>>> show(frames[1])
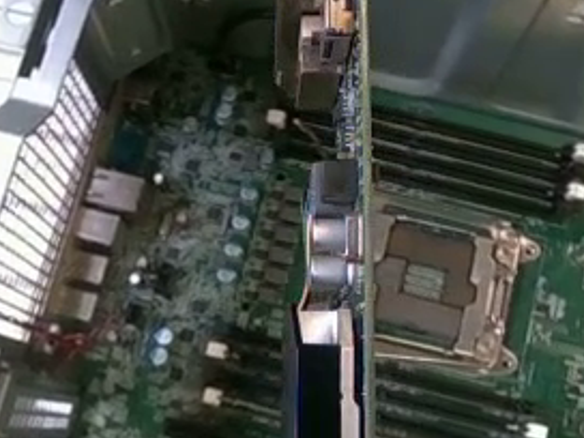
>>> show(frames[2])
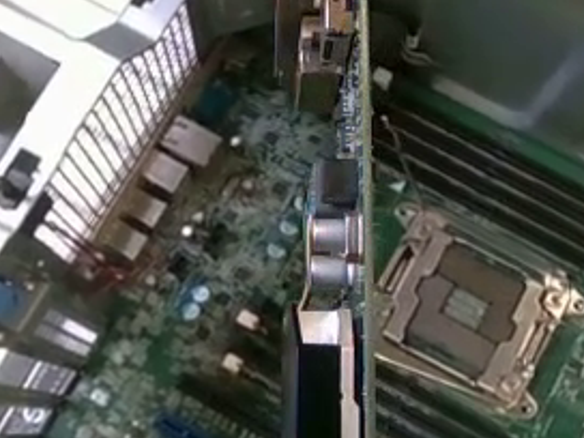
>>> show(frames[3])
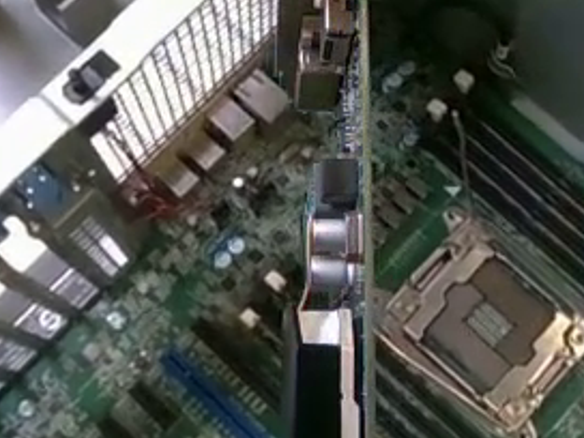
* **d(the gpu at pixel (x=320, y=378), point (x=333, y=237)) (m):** 0.03
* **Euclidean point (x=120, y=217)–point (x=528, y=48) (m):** 0.20
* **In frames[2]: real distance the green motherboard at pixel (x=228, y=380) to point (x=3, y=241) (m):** 0.16
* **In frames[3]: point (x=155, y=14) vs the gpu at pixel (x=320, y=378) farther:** point (x=155, y=14)
